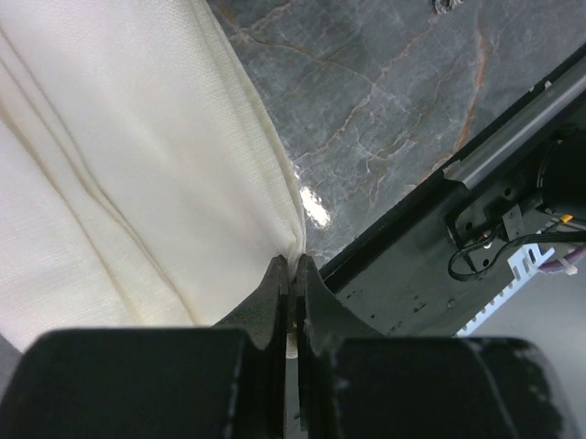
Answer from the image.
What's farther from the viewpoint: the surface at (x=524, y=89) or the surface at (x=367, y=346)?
The surface at (x=524, y=89).
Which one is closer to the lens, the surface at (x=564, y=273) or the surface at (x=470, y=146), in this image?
The surface at (x=470, y=146).
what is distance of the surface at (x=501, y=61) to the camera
239 millimeters.
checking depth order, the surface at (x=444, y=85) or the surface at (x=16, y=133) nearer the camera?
The surface at (x=16, y=133).
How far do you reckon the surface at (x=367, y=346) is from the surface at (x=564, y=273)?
384 millimeters.
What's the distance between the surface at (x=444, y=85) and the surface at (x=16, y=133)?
234 millimeters.
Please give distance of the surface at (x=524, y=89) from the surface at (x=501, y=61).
31 millimeters.
